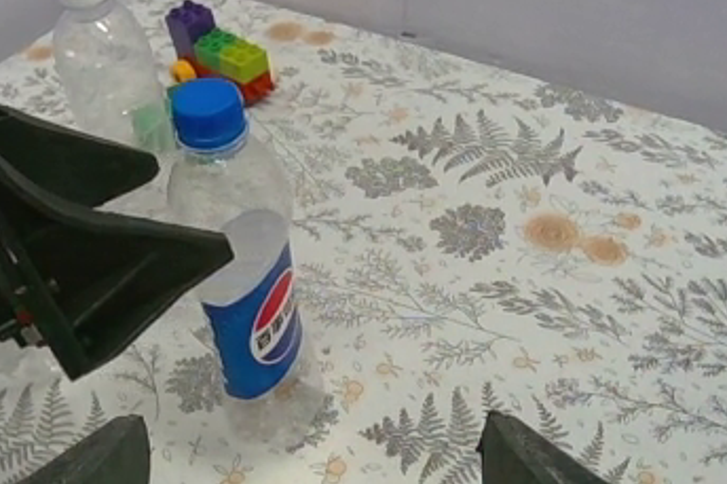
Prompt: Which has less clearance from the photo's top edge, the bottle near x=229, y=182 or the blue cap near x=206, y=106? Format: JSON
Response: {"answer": "the blue cap"}

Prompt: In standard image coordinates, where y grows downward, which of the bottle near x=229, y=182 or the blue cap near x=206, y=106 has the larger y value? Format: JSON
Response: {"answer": "the bottle"}

